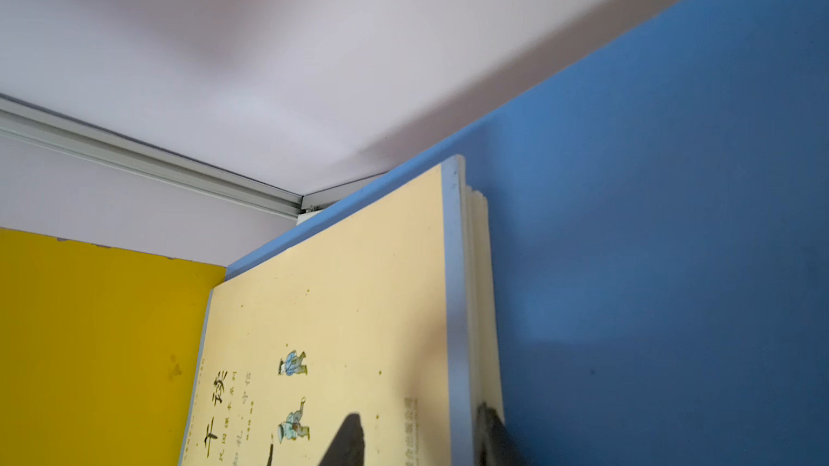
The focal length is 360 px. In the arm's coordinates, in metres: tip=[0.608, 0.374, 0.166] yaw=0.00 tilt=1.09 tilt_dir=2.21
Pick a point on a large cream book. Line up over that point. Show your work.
Large cream book: pixel (355, 325)
Spot straight below the gripper: (418, 435)
Gap right in the image: about -0.034 m
Gap up in the image: about 0.028 m
Image right, in the arm's axes = (cos(yaw), sin(yaw)) = (cos(0.00), sin(0.00)) = (1.000, 0.000)
Image up, in the arm's axes = (-sin(yaw), cos(yaw)) = (0.000, 1.000)
Move = gap right * image right + gap up * image up = -0.034 * (1.000, 0.000) + 0.028 * (0.000, 1.000) = (-0.034, 0.028) m
Target = tip + move = (0.608, 0.374) + (-0.034, 0.028) = (0.574, 0.402) m
Distance to move = sqrt((-0.034)^2 + 0.028^2) = 0.044 m
Lined up before moving (within 0.02 m)? 0.044 >= 0.02, so no
